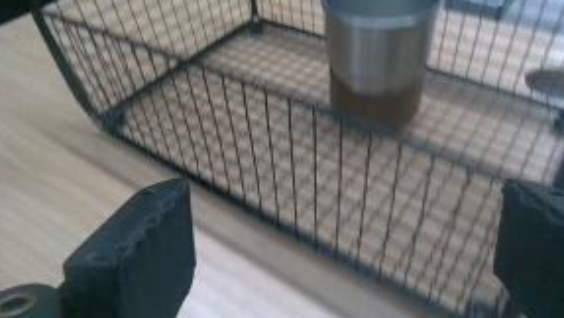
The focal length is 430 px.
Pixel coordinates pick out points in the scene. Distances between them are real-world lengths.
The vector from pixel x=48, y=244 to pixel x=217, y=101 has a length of 0.165 metres.
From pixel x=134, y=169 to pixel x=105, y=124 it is 0.057 metres.
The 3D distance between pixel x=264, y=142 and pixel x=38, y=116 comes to 0.200 metres.
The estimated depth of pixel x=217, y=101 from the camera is 0.364 metres.
